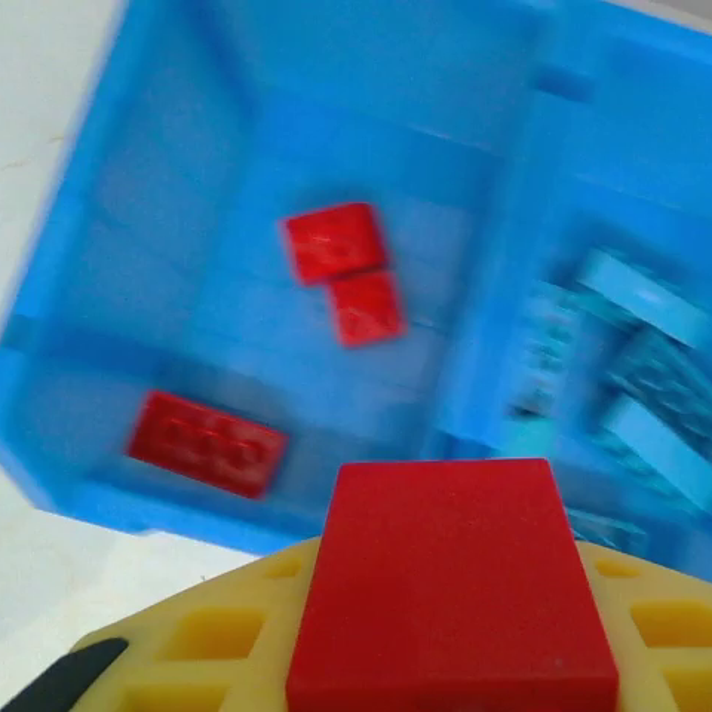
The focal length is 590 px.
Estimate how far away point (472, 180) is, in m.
0.308
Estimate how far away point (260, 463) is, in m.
0.267
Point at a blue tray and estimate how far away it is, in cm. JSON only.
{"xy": [518, 137], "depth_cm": 20.2}
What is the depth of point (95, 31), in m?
0.305
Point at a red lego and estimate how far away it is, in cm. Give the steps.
Pixel: (335, 241)
Endpoints: (291, 254), (379, 231)
Span in pixels = √((379 - 291)² + (254 - 231)²) = 91 px
Actual span ≈ 4.3 cm
Distance from the camera = focal length × actual span / span in pixels = 590 × 4.3 / 91 = 27.9 cm
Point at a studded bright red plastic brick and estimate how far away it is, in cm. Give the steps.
Pixel: (451, 604)
Endpoints: (312, 585), (588, 585)
Span in pixels = 588 - 312 = 276 px
Actual span ≈ 3.0 cm
Distance from the camera = focal length × actual span / span in pixels = 590 × 3.0 / 276 = 6.4 cm
